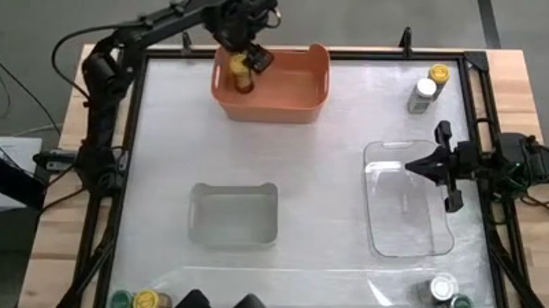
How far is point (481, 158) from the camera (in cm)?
85.4
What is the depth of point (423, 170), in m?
0.865
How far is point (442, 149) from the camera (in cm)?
87.1
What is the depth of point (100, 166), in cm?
90.3
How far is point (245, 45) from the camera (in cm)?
97.2
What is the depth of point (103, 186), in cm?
95.2
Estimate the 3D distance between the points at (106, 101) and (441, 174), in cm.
63.5
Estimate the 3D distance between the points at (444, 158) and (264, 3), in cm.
47.6
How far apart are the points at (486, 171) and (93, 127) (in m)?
0.766
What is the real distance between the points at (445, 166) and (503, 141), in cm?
12.5
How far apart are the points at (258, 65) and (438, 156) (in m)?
0.424
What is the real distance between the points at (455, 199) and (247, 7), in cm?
53.6
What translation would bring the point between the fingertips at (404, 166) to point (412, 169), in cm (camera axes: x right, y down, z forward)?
1.4, 0.5, -1.0
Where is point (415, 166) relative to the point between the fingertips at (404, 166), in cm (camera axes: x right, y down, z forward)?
2.0, -0.1, -0.9
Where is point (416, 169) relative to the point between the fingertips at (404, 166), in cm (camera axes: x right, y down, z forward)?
2.1, 0.4, -1.2
